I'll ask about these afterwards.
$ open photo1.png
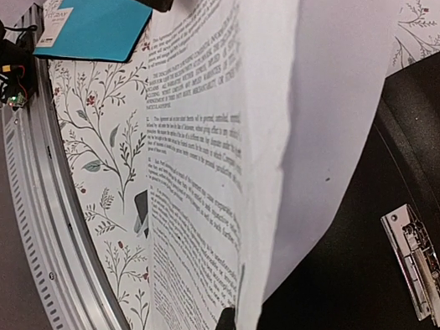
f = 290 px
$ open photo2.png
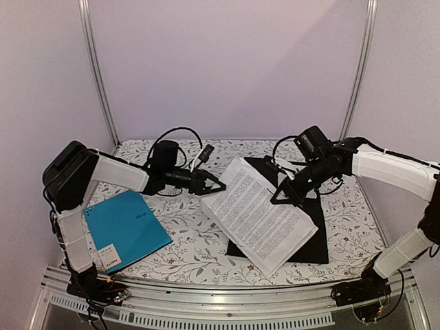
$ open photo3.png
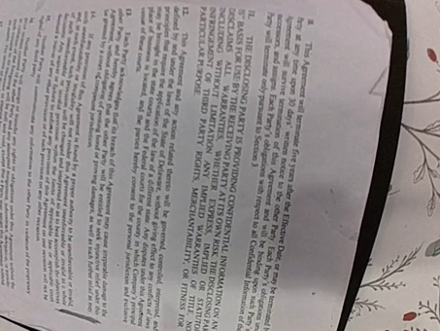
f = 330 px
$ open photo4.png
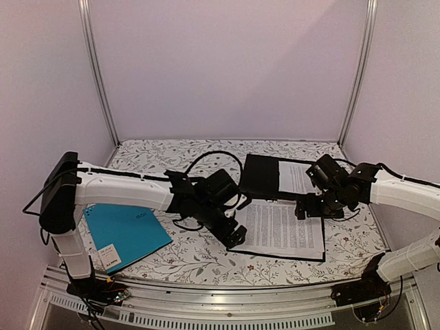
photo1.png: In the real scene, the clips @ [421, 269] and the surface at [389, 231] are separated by 45 mm, point to point.
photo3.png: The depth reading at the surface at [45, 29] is 159 mm.
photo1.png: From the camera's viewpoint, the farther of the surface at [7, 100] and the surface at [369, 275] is the surface at [7, 100].
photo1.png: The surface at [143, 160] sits 301 mm from the camera.
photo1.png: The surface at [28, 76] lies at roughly 416 mm from the camera.
